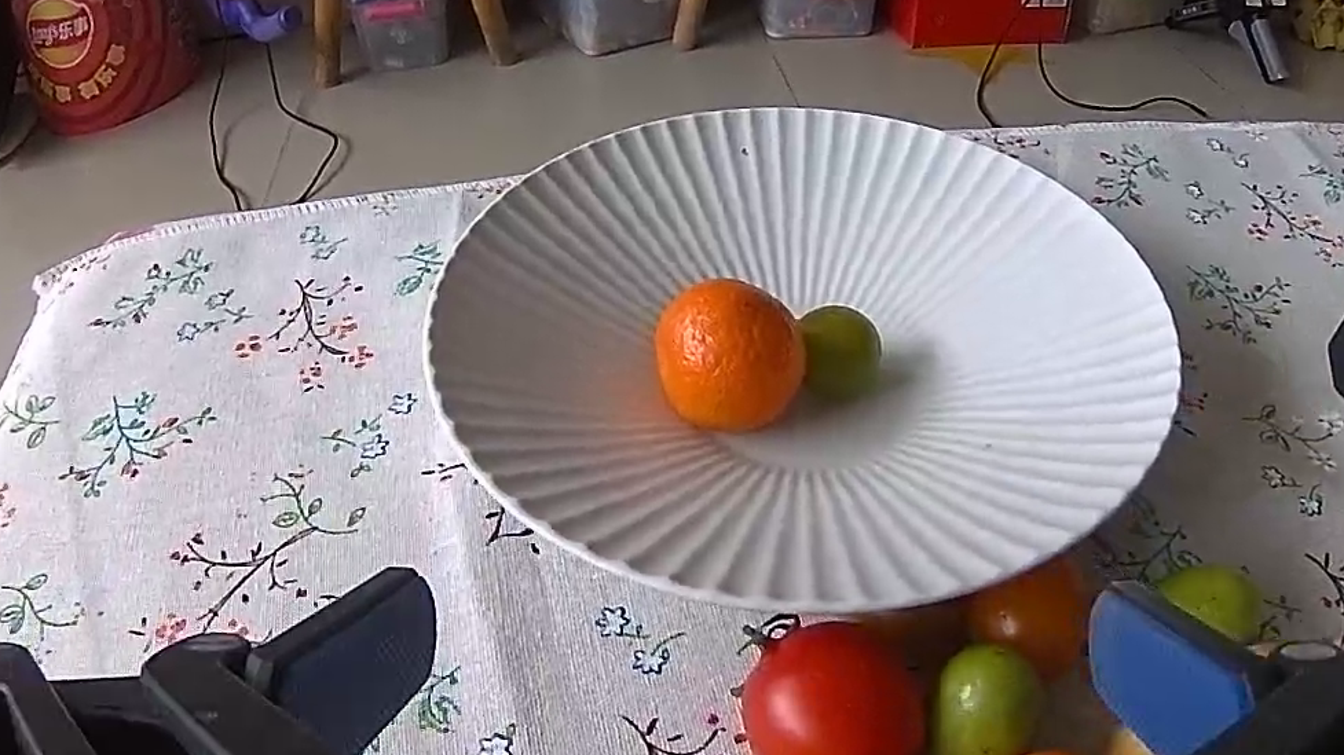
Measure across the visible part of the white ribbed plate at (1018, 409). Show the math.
True size ≈ 19.6 cm
Edges: (425, 336), (1179, 383)
Apparent size = √((1179 − 425)² + (383 − 336)²) = 755 px
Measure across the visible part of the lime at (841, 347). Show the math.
True size ≈ 2.6 cm
Edges: (837, 306), (848, 399)
Apparent size = √((848 − 837)² + (399 − 306)²) = 94 px
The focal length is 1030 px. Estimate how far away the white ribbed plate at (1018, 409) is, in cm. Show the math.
Depth = focal length × true size ÷ apparent size = 1030 × 19.6 ÷ 755 = 26.7 cm
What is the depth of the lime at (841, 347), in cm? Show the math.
Depth = focal length × true size ÷ apparent size = 1030 × 2.6 ÷ 94 = 28.5 cm
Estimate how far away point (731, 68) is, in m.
1.16
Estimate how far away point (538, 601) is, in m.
0.25
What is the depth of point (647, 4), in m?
1.16
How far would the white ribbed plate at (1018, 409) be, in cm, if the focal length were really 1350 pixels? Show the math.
Depth = focal length × true size ÷ apparent size = 1350 × 19.6 ÷ 755 = 35.0 cm
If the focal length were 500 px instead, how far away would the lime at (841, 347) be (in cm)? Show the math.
Depth = focal length × true size ÷ apparent size = 500 × 2.6 ÷ 94 = 13.8 cm
